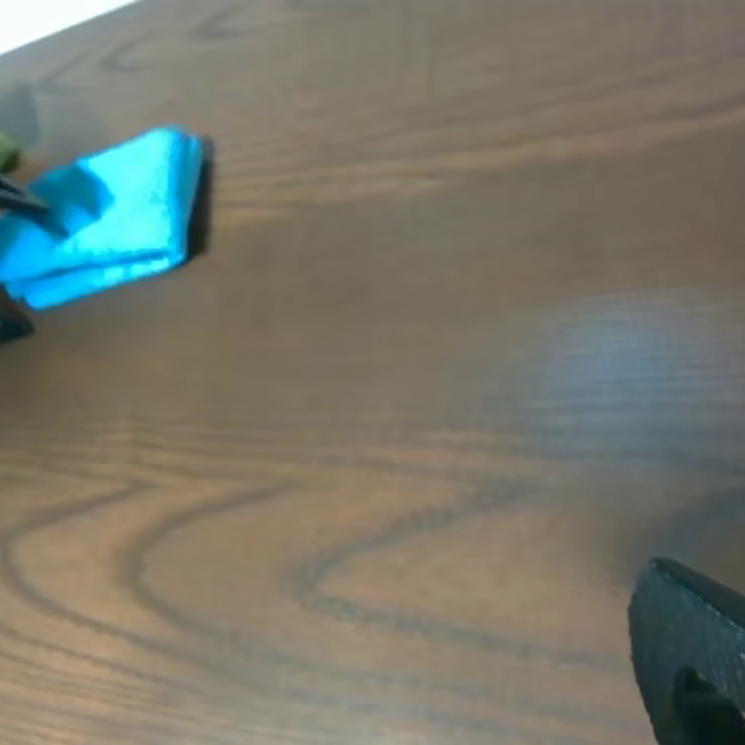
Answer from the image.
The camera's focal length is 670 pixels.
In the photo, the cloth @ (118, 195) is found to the left of the gripper.
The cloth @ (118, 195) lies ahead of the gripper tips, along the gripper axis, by 15 in.
